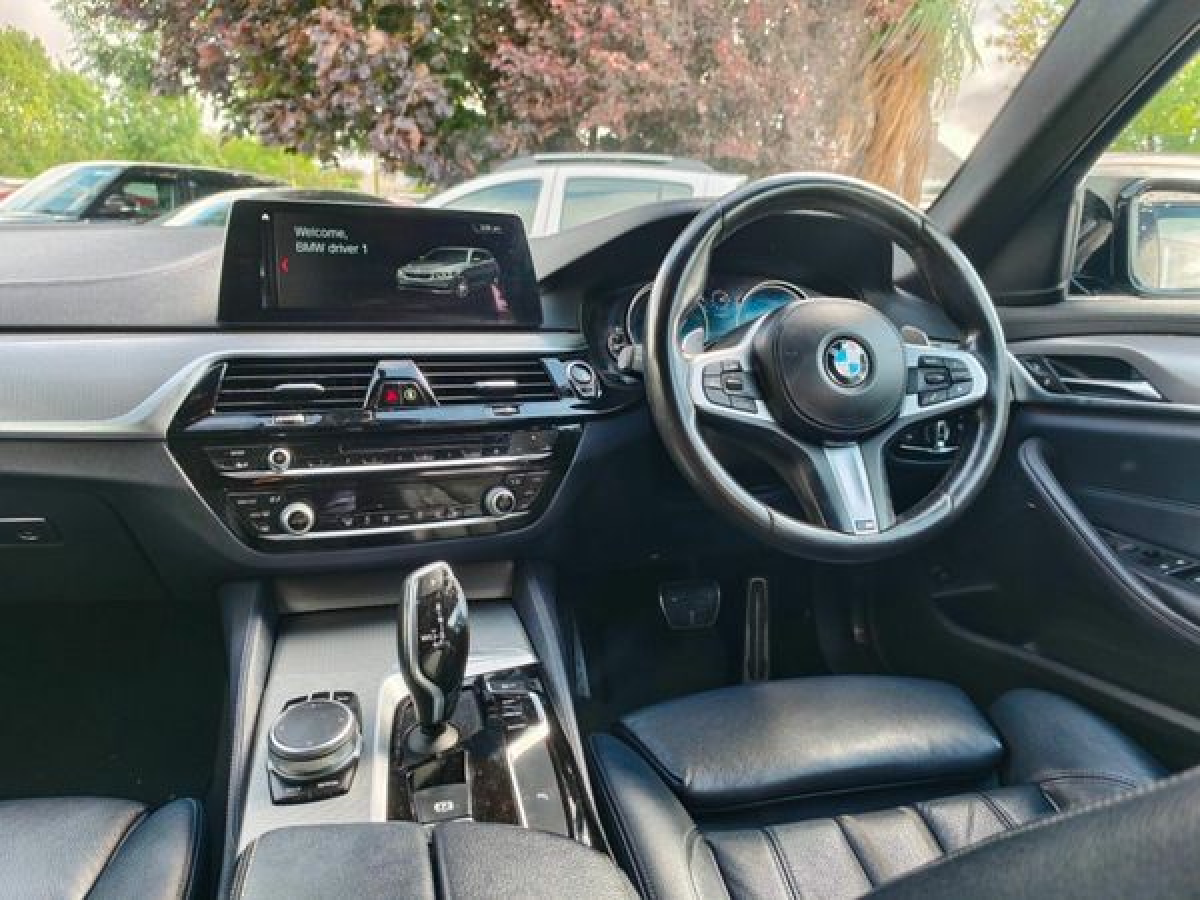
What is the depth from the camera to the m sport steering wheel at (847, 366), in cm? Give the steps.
Edges: (829, 174), (829, 561)
Physical span parallel to the image plane ≈ 37.6 cm
Apparent span = 561 − 174 = 387 px
Focal length ≈ 800 px
Depth = focal length × physical span / apparent span = 800 × 37.6 / 387 = 77.7 cm
